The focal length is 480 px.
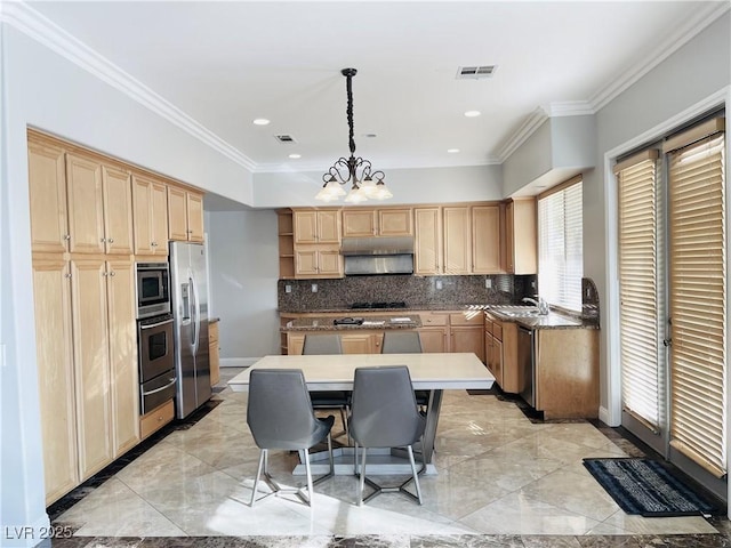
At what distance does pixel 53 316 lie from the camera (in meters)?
2.83

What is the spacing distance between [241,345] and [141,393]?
11.0 feet

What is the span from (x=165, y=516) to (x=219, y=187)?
3.48 metres

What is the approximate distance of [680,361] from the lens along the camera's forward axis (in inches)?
123

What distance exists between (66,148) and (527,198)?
5001mm

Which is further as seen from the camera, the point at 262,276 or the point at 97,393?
the point at 262,276

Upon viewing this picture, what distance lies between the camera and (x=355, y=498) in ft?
9.78

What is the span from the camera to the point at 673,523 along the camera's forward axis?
2576mm

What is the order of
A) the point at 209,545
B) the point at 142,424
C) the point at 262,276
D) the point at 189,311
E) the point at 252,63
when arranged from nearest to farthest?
the point at 209,545 < the point at 252,63 < the point at 142,424 < the point at 189,311 < the point at 262,276

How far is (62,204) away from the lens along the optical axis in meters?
2.94

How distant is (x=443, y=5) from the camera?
2.53 m

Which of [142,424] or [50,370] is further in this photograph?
[142,424]

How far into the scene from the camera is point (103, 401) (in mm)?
3316

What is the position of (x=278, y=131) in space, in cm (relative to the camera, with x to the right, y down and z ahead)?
(-89, -145, 488)

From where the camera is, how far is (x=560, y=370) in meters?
4.36

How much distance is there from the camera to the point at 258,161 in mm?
6246

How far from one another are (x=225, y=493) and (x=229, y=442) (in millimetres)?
973

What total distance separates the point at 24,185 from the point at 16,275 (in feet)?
1.57

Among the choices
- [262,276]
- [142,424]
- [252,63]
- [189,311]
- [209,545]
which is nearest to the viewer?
[209,545]

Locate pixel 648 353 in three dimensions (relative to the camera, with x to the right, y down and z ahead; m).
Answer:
(2.10, 0.59, 3.55)

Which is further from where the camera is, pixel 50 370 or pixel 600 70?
pixel 600 70

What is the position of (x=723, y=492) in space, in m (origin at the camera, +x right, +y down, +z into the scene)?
(2.03, 1.24, 2.71)

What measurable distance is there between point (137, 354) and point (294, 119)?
2.45 meters
